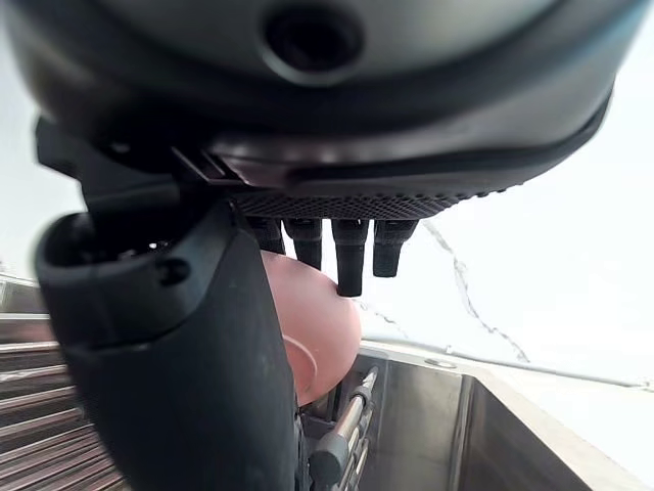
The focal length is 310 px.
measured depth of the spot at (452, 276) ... 44.7 cm
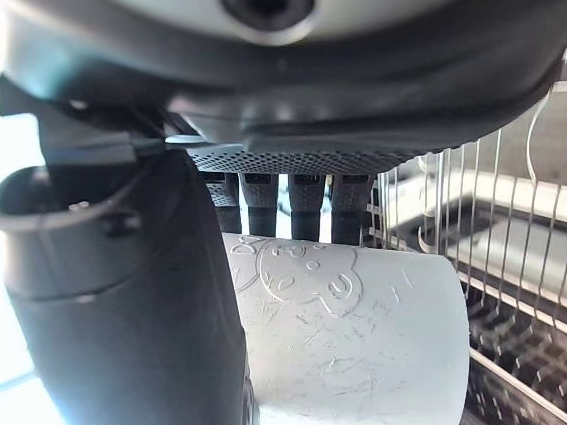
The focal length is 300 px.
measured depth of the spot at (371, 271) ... 9.9 cm
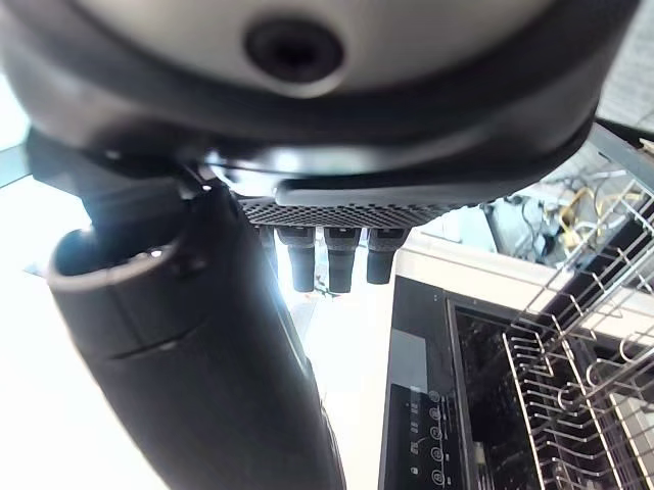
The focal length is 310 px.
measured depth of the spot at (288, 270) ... 16.2 cm
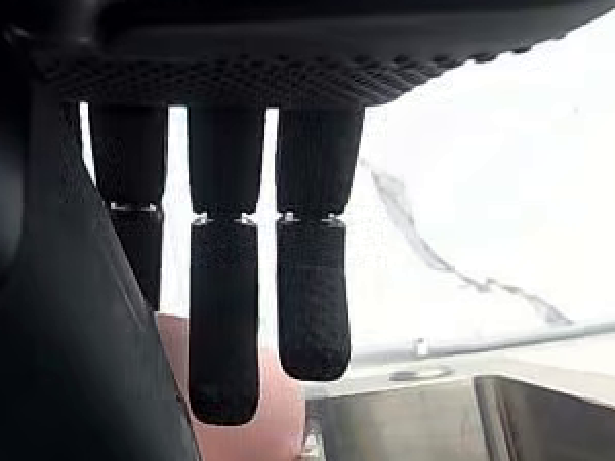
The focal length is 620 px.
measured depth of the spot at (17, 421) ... 5.7 cm
